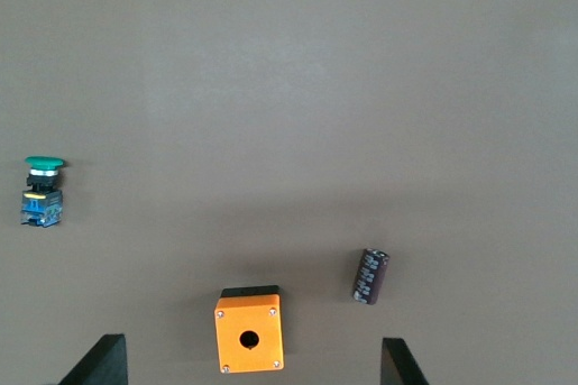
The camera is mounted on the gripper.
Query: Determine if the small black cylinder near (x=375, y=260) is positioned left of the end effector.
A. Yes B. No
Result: B
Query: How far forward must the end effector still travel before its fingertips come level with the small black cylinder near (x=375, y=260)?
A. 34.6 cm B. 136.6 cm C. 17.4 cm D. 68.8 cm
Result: A
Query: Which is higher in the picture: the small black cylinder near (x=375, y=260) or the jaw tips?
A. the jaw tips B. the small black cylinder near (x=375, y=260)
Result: B
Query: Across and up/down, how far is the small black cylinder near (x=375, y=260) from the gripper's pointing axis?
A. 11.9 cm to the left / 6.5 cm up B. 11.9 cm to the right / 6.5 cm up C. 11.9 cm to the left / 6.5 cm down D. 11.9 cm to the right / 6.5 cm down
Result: D
